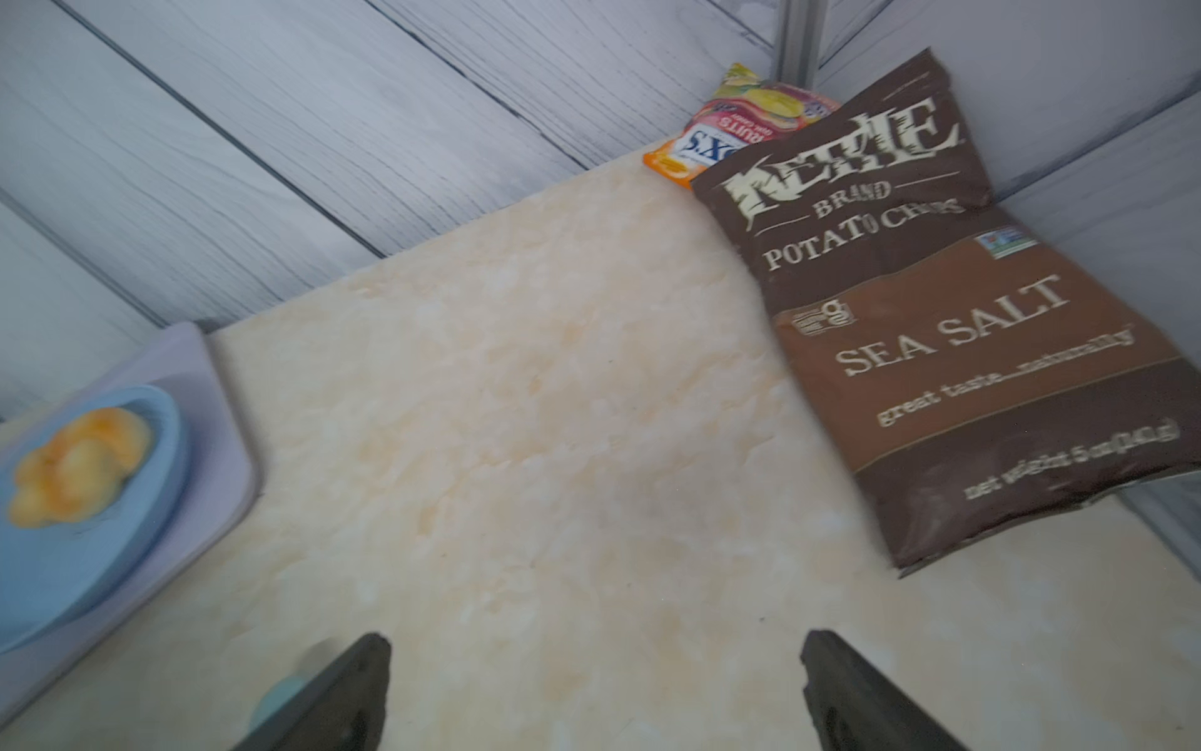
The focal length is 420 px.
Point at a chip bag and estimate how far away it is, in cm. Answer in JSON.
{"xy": [961, 338], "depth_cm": 21.2}
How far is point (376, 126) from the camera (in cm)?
36.2
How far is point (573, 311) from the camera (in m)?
0.32
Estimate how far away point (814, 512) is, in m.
0.22
